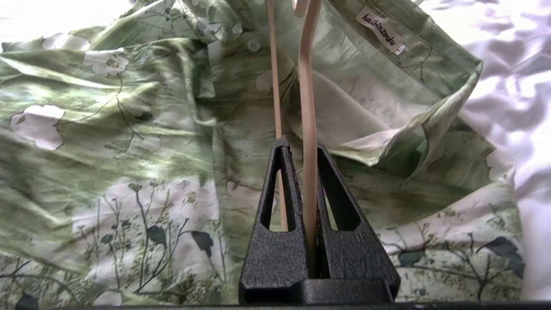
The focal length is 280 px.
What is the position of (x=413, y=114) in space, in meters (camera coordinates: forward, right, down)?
(0.256, 0.126, -0.038)

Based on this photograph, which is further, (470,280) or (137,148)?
(137,148)

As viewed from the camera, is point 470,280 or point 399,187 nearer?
point 470,280

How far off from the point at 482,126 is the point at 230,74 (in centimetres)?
24.0

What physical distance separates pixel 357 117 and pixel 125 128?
0.218 m

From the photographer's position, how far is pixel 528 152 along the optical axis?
233mm

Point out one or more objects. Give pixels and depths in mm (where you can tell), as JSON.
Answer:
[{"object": "shirt", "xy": [129, 129], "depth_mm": 266}, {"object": "hanger", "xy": [308, 86]}]

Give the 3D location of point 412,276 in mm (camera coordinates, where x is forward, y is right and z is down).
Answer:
(175, 86, 76)

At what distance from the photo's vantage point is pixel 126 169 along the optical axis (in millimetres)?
250

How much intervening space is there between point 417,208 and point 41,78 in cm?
37.0

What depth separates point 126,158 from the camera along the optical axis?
0.839 ft

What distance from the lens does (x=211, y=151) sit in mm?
256

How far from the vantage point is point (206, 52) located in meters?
0.297

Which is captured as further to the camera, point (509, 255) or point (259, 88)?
point (259, 88)

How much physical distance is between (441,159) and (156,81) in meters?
0.276

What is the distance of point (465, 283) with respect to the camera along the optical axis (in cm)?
17.1

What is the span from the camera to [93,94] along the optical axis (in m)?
0.278

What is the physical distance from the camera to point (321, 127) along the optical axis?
0.837 ft
